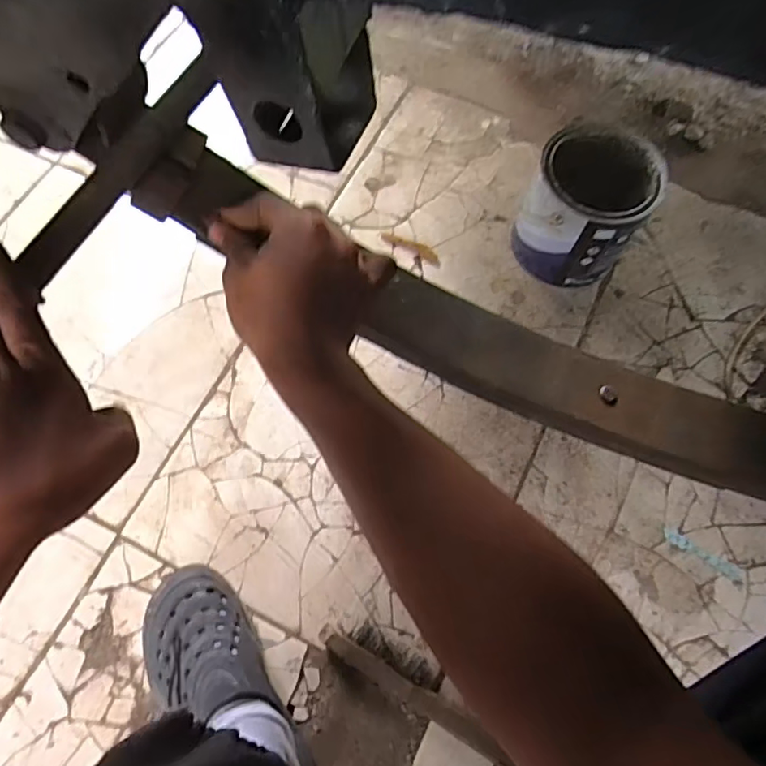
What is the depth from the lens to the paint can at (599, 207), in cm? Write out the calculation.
Edges: (619, 131), (558, 287)
True size across the line of sight: about 21.9 cm
Size in pixels = sqrt((619 - 558)^2 + (287 - 131)^2) = 168 px
Focal length: about 560 px
Depth = focal length * true size / size in pixels = 560 * 21.9 / 168 = 73.0 cm
